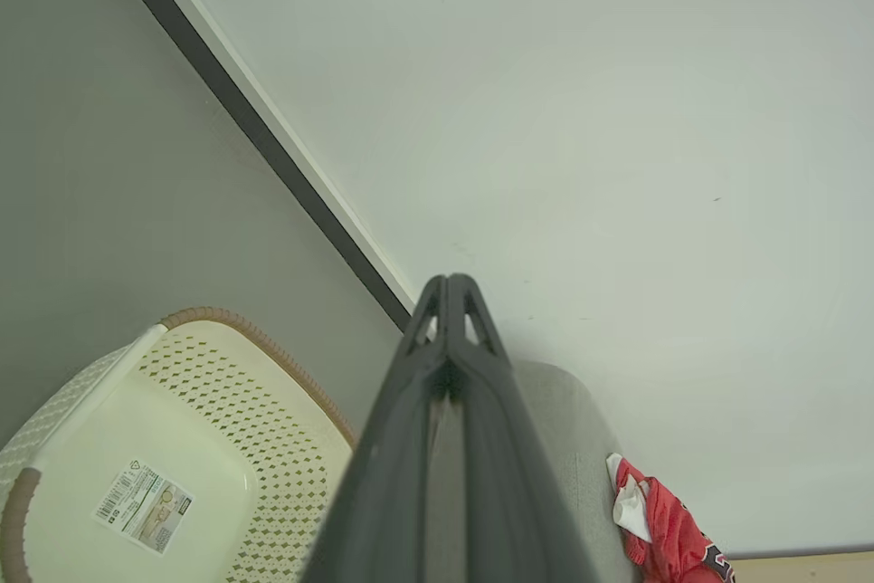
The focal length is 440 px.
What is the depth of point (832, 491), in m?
1.08
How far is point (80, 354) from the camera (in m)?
0.39
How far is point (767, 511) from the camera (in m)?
1.19
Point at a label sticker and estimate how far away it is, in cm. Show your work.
Location: (141, 509)
Opposite edges: (111, 486), (179, 525)
Apparent span = √((179 - 111)² + (525 - 486)²) = 78 px
Actual span ≈ 7.8 cm
Distance = focal length × actual span / apparent span = 440 × 7.8 / 78 = 44.0 cm
